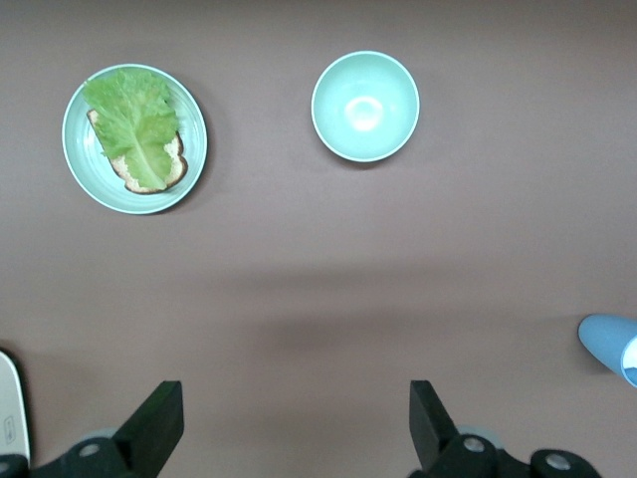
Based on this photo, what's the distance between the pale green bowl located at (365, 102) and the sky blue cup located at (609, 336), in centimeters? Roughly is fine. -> 44 centimeters.
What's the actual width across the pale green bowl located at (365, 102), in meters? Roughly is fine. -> 0.14 meters.
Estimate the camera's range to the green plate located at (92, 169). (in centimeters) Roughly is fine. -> 54 centimeters.
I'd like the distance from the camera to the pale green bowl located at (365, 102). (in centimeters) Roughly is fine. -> 52 centimeters.
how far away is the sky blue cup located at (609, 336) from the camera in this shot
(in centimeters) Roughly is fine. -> 49 centimeters.
